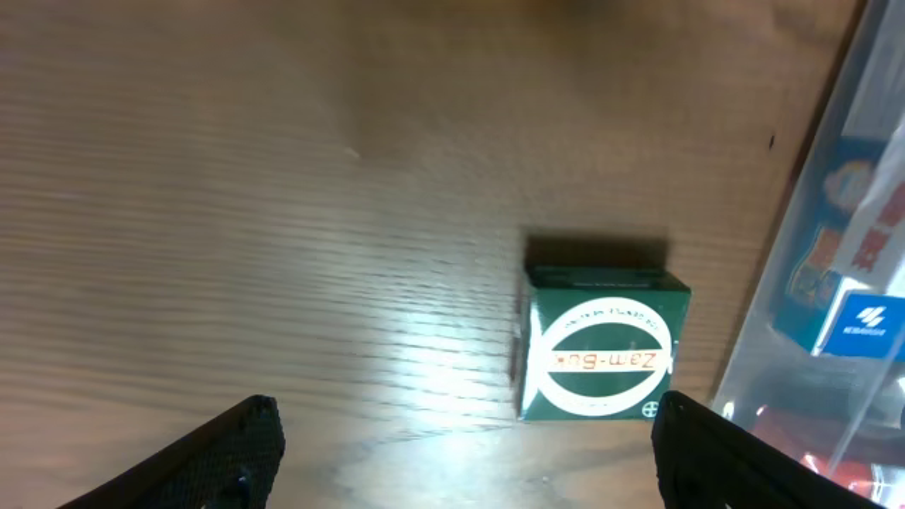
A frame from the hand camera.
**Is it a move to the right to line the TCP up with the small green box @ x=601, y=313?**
yes

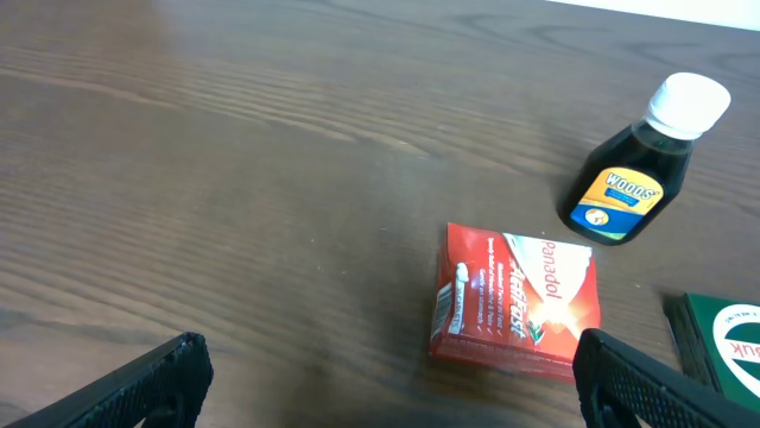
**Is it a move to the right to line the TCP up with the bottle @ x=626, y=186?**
yes

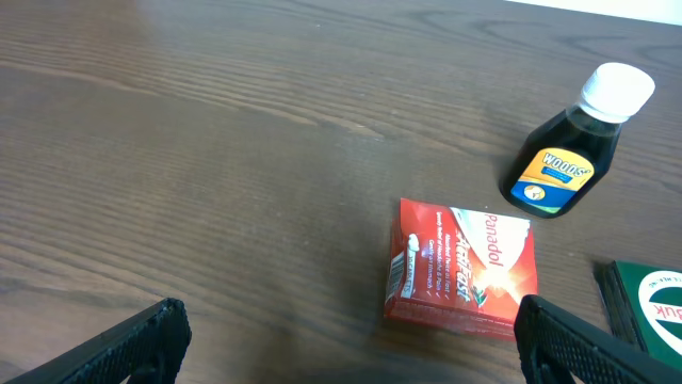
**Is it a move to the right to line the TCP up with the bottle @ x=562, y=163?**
yes

